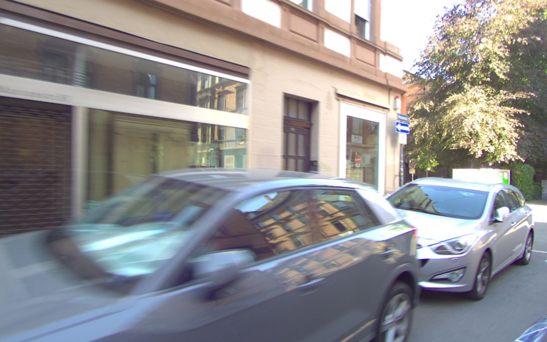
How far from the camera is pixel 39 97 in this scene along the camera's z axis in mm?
4160

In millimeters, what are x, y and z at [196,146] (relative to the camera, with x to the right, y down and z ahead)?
(-1430, -433, 6107)

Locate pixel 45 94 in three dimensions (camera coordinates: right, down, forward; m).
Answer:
(-2.96, -0.95, 4.20)

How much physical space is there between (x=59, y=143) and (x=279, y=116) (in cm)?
404

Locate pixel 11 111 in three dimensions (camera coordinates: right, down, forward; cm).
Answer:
(-380, -84, 467)

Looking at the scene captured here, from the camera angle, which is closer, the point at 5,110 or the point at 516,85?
the point at 5,110

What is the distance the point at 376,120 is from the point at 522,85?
17.9m

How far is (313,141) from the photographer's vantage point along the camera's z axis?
316 inches

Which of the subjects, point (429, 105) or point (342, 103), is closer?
point (342, 103)

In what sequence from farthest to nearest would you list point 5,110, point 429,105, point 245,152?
point 429,105
point 245,152
point 5,110

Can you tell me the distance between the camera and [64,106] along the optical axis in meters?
4.35

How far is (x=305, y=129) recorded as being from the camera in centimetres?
797

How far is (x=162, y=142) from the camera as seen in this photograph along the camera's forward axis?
5583 millimetres

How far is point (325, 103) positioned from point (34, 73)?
577 cm

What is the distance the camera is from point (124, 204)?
214 cm

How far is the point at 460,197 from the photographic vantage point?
6927 mm

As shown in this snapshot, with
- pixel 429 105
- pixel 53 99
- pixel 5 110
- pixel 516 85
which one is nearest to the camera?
pixel 53 99

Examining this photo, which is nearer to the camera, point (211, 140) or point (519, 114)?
point (211, 140)

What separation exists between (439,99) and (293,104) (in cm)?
2063

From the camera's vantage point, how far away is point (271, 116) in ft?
22.6

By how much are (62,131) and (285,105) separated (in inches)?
175

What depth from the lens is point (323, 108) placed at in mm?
7969

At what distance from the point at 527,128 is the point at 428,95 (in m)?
6.51
